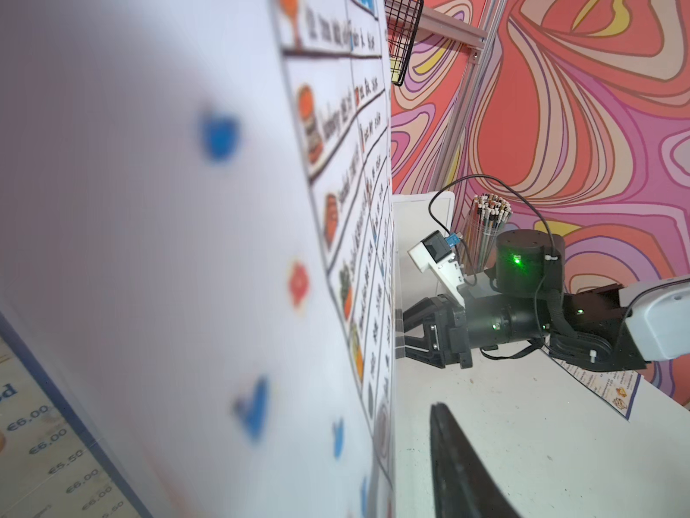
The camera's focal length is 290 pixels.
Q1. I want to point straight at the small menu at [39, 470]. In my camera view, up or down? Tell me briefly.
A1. Down, toward the small menu at [39, 470].

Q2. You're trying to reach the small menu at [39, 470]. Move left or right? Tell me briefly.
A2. Should be left.

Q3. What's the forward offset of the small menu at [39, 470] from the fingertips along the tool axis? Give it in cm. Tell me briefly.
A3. That'd be 2.4 cm.

